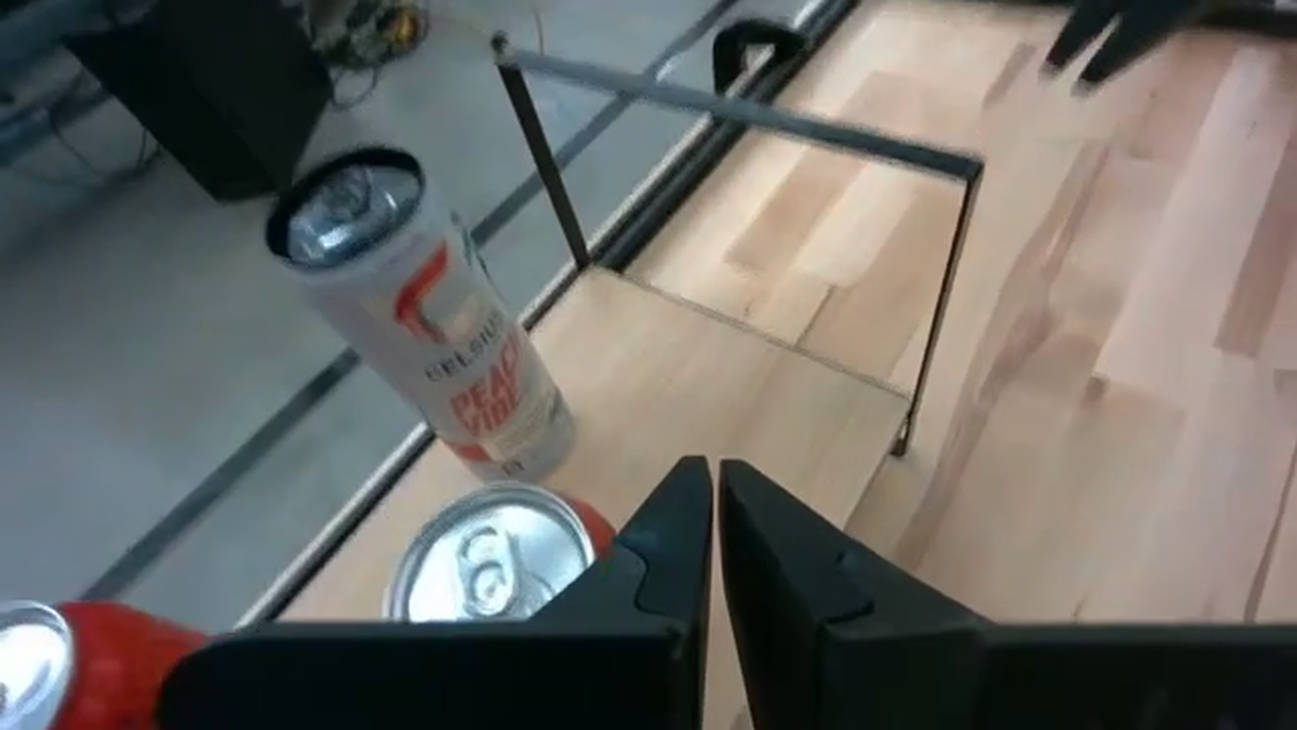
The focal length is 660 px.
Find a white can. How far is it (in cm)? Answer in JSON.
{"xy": [367, 236], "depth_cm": 19.7}
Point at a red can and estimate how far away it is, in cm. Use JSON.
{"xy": [92, 651], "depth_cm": 17.6}
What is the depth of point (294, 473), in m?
1.46
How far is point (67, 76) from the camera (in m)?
2.28
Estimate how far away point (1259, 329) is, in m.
0.33
